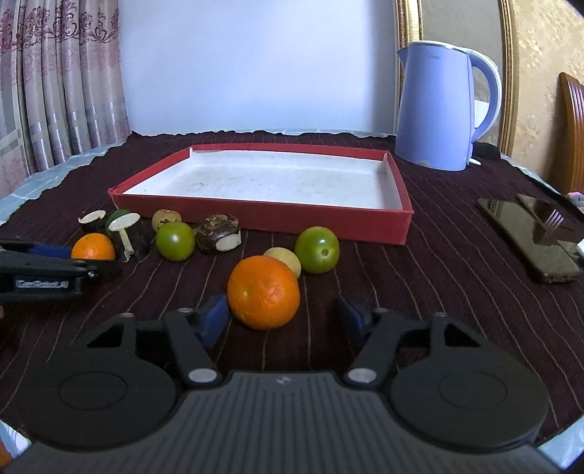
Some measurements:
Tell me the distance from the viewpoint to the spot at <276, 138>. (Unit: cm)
59.5 centimetres
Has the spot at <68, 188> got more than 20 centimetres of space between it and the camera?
yes
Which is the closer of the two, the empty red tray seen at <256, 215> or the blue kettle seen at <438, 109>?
the empty red tray
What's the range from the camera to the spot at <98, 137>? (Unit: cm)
102.3 centimetres
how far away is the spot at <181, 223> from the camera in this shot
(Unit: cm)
21.6 centimetres
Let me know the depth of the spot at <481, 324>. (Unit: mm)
136 millimetres
